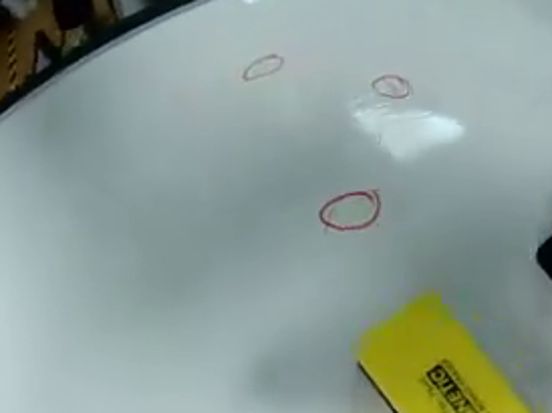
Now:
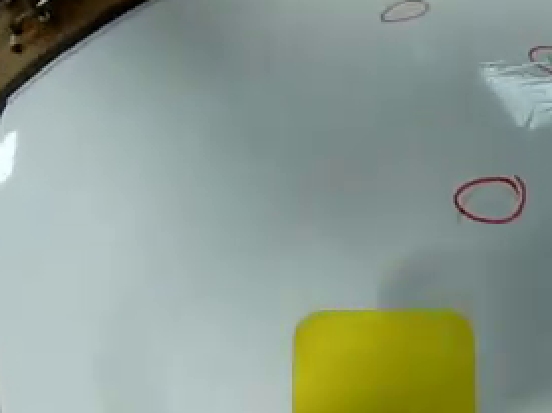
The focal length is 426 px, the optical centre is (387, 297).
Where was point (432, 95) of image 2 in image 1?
[291, 135]
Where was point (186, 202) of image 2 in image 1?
[95, 258]
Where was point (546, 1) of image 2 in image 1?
[389, 35]
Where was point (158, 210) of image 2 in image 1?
[72, 268]
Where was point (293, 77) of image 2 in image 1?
[174, 138]
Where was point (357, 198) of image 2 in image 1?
[237, 231]
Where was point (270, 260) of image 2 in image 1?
[171, 295]
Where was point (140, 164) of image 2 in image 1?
[52, 231]
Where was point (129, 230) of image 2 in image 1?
[50, 290]
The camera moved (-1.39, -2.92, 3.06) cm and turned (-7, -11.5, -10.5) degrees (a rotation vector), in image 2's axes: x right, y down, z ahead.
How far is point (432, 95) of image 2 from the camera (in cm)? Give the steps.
Same point in image 1: (291, 135)
Lens distortion: too large to triangulate
Depth by eye ≈ 22.5 cm
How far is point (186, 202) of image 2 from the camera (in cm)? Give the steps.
Same point in image 1: (95, 258)
Lens distortion: too large to triangulate
Depth by eye ≈ 21.8 cm
